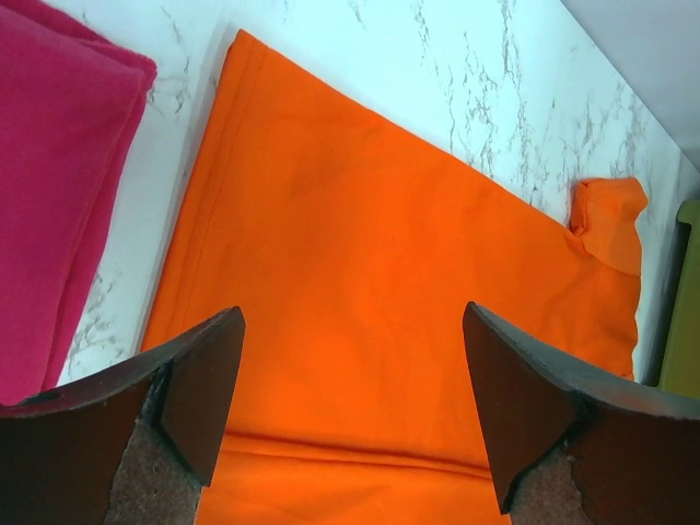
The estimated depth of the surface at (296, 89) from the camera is 24.8 centimetres.
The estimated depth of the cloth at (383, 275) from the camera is 29.9 centimetres.
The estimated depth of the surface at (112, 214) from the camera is 20.5 centimetres.
